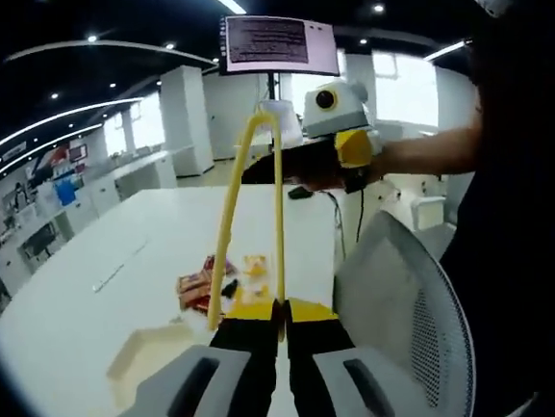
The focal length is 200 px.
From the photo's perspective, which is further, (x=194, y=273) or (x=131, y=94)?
(x=131, y=94)

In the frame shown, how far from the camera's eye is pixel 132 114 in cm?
391.9

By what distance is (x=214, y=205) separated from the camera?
2.536ft

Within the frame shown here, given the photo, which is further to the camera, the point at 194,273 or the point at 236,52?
the point at 236,52

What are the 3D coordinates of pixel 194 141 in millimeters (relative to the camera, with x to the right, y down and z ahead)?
(-1697, -1379, 3777)

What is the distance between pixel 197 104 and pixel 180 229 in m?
4.058

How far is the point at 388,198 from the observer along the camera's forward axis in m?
2.449

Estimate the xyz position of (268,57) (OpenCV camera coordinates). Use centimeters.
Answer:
(-4.2, -68.1, 73.6)

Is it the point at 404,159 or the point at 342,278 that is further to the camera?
the point at 342,278

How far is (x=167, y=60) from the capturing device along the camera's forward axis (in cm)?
278.4

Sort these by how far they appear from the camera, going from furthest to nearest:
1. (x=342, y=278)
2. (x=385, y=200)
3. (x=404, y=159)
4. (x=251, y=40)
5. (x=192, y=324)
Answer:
(x=385, y=200) > (x=251, y=40) > (x=342, y=278) > (x=192, y=324) > (x=404, y=159)

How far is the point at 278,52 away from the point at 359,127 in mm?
834

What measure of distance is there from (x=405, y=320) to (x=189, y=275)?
15.85 inches

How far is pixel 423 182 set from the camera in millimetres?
2836

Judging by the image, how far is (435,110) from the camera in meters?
3.255

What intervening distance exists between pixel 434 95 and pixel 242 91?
4565 mm

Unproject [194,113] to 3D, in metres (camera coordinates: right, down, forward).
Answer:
(-1.723, -1.977, 3.658)

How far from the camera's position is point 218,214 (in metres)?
0.695

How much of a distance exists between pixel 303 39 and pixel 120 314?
1231 mm

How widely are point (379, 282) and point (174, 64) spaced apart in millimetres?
4836

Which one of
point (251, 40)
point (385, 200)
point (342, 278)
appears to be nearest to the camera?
point (342, 278)

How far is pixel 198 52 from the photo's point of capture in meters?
2.946

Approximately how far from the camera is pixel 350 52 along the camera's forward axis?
3.309 meters
